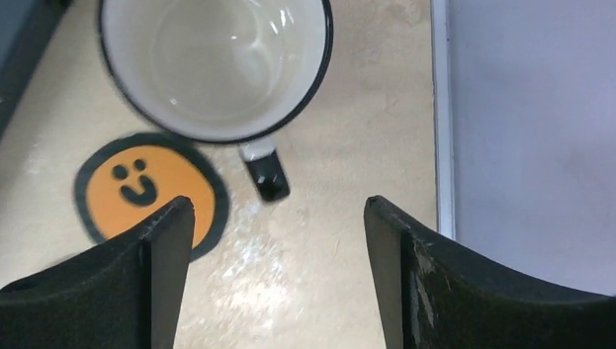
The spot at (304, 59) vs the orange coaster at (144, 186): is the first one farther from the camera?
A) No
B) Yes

A) No

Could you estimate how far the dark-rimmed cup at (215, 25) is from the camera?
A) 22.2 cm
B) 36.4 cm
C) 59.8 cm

A) 22.2 cm

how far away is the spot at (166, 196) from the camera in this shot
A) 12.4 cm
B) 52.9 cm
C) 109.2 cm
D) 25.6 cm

D) 25.6 cm

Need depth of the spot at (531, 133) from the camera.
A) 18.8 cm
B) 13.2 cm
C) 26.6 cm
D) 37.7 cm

C) 26.6 cm

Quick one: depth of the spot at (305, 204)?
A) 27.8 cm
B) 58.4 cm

A) 27.8 cm

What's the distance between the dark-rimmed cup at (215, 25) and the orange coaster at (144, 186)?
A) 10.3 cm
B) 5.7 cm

A) 10.3 cm

